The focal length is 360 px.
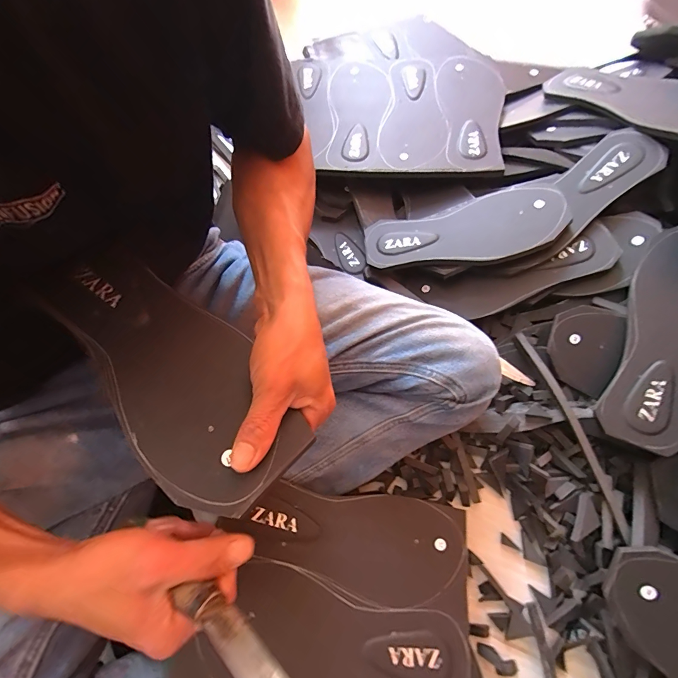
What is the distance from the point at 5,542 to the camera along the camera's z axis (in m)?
0.228

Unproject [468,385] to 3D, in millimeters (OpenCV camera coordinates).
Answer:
(123, 44, 347)

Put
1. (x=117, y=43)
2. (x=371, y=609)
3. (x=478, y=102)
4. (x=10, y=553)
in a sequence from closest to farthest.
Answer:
(x=10, y=553) < (x=117, y=43) < (x=371, y=609) < (x=478, y=102)

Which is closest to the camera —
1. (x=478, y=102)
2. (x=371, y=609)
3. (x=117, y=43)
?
(x=117, y=43)

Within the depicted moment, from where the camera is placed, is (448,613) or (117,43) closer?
(117,43)

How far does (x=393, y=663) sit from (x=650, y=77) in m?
0.747

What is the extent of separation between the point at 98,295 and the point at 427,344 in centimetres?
28.7

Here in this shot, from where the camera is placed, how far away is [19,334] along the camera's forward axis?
335 millimetres

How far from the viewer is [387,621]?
33.7 centimetres

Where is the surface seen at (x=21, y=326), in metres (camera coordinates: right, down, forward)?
(-0.292, -0.011, 0.336)

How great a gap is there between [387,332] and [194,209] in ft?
0.741

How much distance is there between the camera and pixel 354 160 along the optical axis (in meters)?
0.524

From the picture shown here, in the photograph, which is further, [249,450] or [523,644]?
[523,644]

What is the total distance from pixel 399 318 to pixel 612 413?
10.00 inches

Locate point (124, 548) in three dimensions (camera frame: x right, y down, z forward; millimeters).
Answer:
(-129, 125, 218)

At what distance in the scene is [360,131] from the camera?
0.551 meters

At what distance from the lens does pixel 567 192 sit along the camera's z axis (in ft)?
1.507

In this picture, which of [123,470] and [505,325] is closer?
[123,470]

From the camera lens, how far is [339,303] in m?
0.395

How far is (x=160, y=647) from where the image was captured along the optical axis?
0.696ft

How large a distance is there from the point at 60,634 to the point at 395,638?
0.920ft

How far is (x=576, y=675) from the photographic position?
0.378 metres

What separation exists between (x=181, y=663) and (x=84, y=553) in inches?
6.52
